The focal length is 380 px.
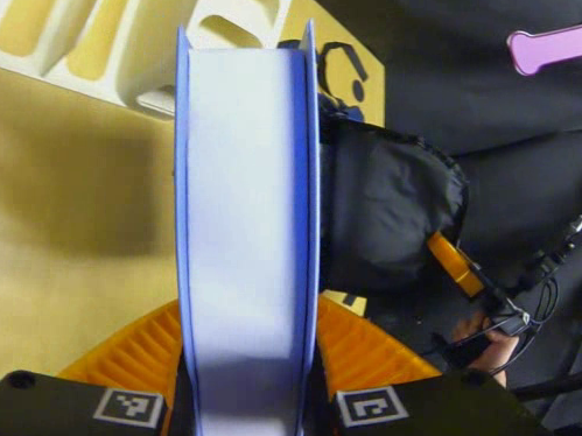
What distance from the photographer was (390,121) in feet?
3.071

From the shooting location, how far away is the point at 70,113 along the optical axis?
306 mm

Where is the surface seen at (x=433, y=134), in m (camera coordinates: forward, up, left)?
(0.924, 0.237, -0.389)

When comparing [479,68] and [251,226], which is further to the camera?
[479,68]

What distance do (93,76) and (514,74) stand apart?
0.878m

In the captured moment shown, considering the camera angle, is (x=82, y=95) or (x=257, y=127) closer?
(x=257, y=127)

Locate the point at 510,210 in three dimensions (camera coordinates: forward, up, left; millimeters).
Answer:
(950, -10, -640)

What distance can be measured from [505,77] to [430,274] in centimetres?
61.8

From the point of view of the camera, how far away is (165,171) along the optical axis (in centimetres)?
40.5

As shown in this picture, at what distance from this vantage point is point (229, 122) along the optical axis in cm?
10.5

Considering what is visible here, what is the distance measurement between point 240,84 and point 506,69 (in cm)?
86.3

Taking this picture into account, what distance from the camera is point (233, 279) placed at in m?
0.111

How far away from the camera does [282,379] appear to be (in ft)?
0.388

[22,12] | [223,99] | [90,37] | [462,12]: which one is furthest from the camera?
[462,12]

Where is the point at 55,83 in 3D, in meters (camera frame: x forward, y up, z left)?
(0.288, 0.141, 0.234)

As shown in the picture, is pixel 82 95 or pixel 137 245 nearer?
pixel 82 95

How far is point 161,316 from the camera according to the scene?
0.129 m

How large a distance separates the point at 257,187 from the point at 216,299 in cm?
4.2

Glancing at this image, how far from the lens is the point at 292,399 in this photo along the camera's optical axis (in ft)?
0.392

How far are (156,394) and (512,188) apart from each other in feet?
3.438

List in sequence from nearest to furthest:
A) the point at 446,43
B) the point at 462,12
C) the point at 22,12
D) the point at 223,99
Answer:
the point at 223,99
the point at 22,12
the point at 462,12
the point at 446,43

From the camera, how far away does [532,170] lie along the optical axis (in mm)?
856
